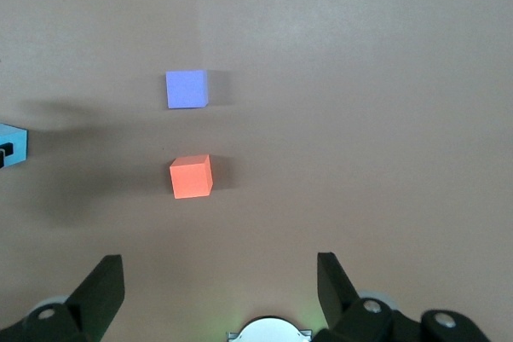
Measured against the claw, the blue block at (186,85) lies left.
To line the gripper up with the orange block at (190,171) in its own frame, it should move 7.5 cm to the left and 4.4 cm down.
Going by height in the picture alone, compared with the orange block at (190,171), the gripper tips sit lower.
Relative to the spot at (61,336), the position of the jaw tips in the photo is higher.
